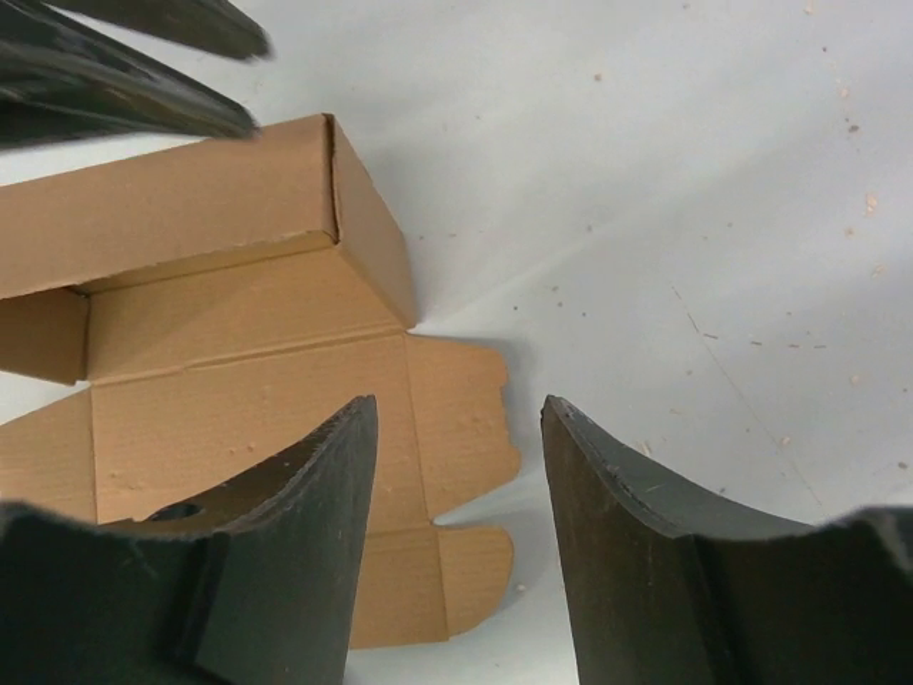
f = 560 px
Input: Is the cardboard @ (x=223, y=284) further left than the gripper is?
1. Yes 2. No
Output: 1
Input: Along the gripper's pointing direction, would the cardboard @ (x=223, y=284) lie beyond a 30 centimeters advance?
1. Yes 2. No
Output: 2
